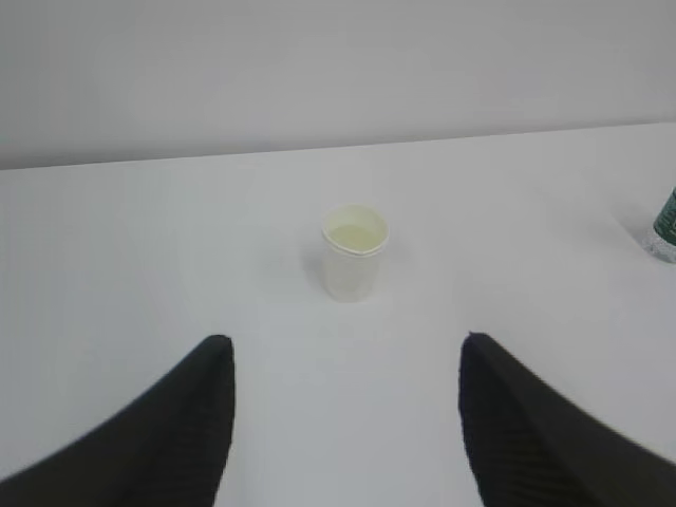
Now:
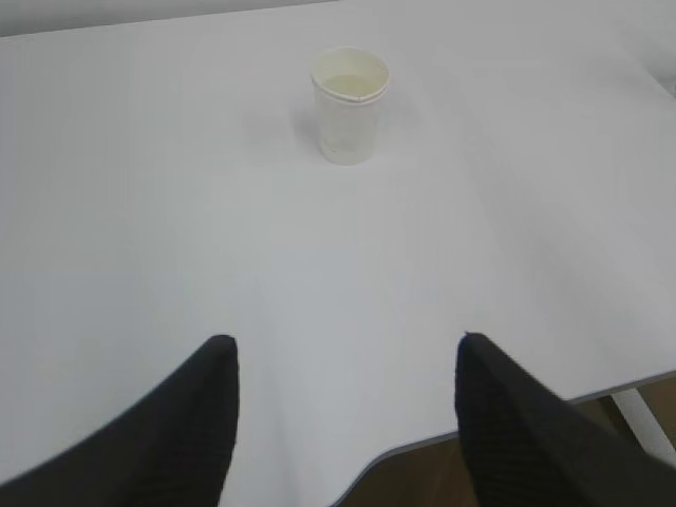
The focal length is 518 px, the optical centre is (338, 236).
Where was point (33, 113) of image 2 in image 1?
[71, 239]
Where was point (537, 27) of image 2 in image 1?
[522, 182]
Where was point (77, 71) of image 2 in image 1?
[114, 201]
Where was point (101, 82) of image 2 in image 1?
[135, 213]
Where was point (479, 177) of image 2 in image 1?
[466, 324]
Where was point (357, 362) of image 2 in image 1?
out of view
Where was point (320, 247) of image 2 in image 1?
[319, 385]
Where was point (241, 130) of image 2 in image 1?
[255, 265]
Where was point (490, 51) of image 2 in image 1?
[480, 201]
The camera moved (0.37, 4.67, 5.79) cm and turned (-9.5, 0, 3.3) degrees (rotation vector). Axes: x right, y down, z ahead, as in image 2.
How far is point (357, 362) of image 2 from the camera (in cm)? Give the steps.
Match in image 1: out of view, so can't triangulate
Estimated depth ≈ 36.6 cm
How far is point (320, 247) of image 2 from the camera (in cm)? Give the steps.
Match in image 1: (319, 385)
Lens distortion: small
Without the rotation = (319, 385) rotated by (9.5, 0, -3.3) degrees = (326, 296)
Shift in y = 296 − 247 = 49 px
Pixels from centre = 296 − 236 = 60 px
Depth = (focal length × move down − pixels from centre × move ahead) ÷ shift = (518 × 4.67 − 60 × 5.79) ÷ 49 = (2419.06 − 347.4) ÷ 49 = 2071.66 ÷ 49 = 42.3 cm
